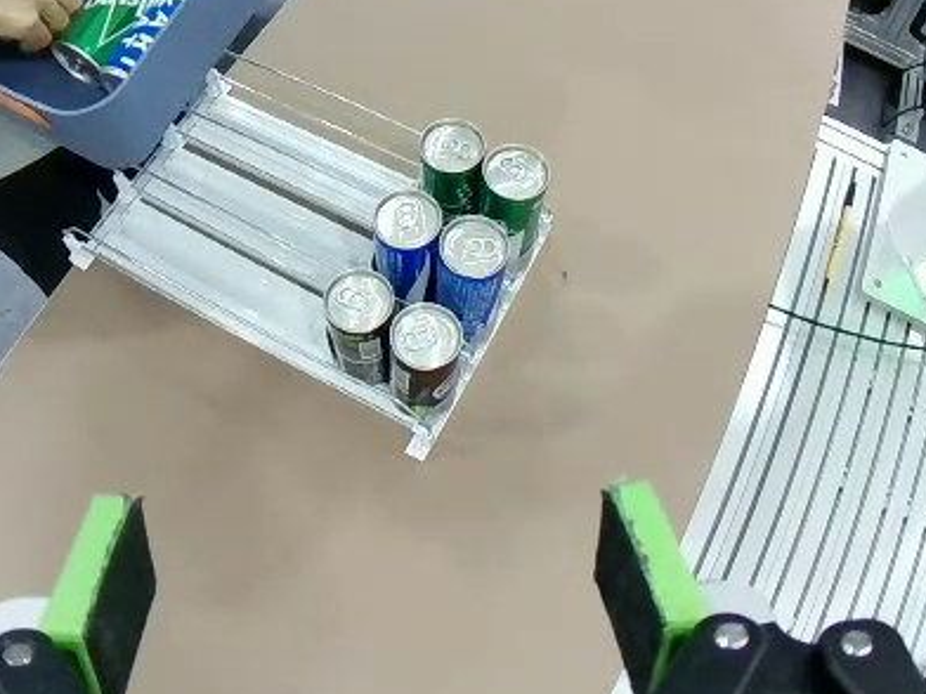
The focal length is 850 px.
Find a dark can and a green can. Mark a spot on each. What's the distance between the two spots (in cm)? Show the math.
Dark can: at (428, 334), depth: about 59.8 cm
Green can: at (450, 145), depth: about 65.6 cm
Gap in the image plane: about 14.1 cm
Depth gap = 65.6 - 59.8 = 5.8 cm
Total distance = sqrt(gap in the image plane^2 + depth gap^2) = sqrt(14.1^2 + 5.8^2) = 15.2 cm
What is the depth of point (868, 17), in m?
1.87
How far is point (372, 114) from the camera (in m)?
0.84
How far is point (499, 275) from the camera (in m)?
0.61
